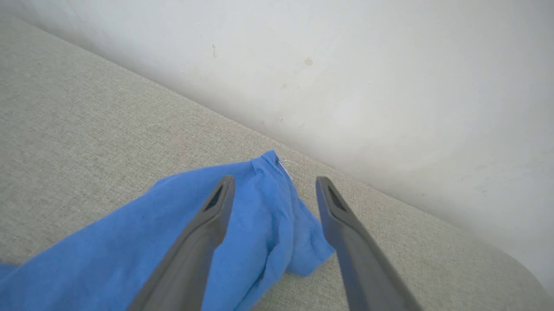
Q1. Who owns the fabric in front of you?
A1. I can't tell who owns it from the photo.

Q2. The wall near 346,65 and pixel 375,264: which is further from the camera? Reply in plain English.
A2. The wall near 346,65 is further.

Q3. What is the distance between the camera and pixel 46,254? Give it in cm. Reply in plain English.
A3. Looks like 10.9 cm.

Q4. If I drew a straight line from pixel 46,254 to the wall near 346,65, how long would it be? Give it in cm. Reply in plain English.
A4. I'd say 27.8 cm.

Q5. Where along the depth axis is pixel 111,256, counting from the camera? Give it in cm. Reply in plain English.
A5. Somewhere near 12.2 cm.

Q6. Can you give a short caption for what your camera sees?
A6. Two dark gripper fingers reach toward a crumpled blue cloth on a speckled beige surface beside a pale wall.

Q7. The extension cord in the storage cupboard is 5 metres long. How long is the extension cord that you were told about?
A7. The extension cord is 5 metres long.

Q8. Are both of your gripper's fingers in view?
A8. Yes, both are.

